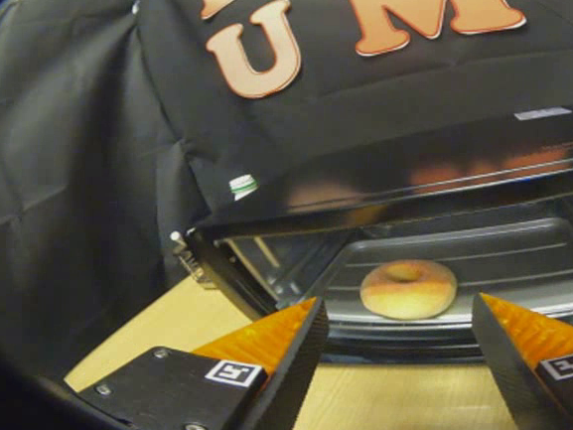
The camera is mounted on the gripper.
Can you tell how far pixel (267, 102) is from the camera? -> 35.4 inches.
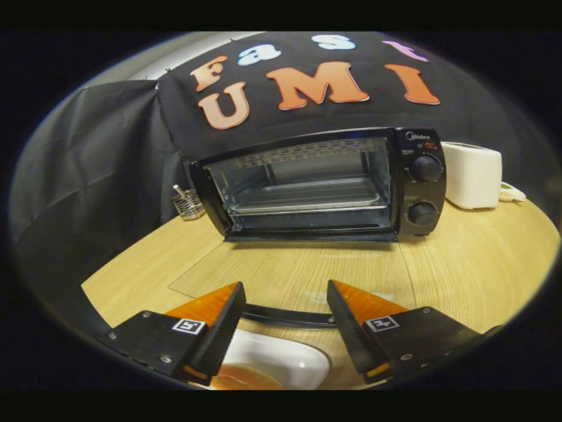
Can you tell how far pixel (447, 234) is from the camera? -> 9.2 inches.
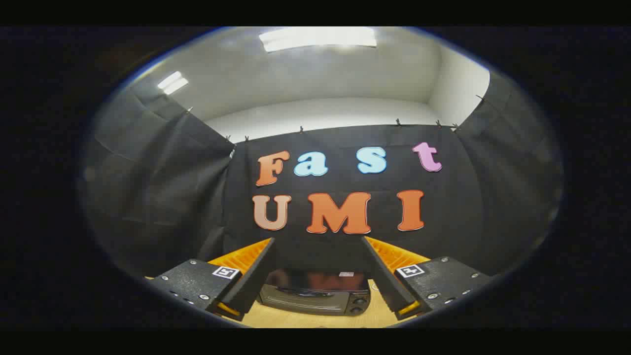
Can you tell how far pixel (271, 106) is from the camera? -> 78.9 inches.
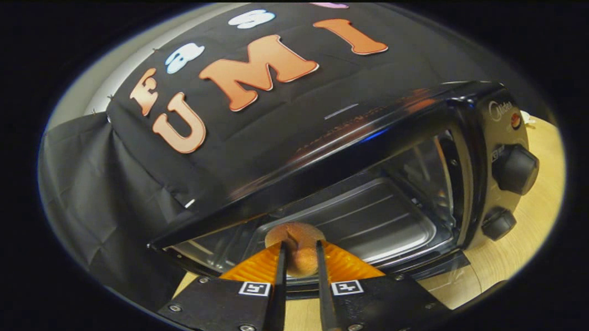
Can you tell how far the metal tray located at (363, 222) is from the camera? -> 7.2 inches.
